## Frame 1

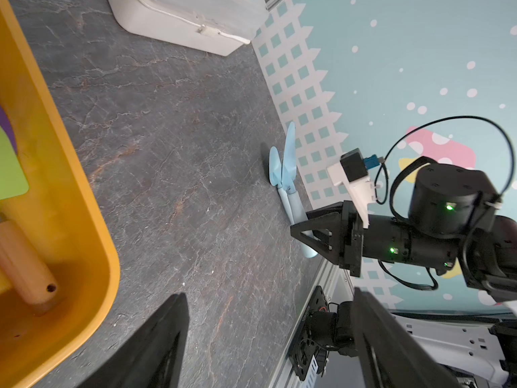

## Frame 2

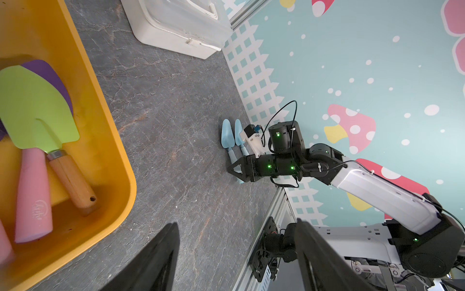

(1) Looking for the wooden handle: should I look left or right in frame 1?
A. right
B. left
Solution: B
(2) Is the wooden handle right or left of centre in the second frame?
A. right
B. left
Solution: B
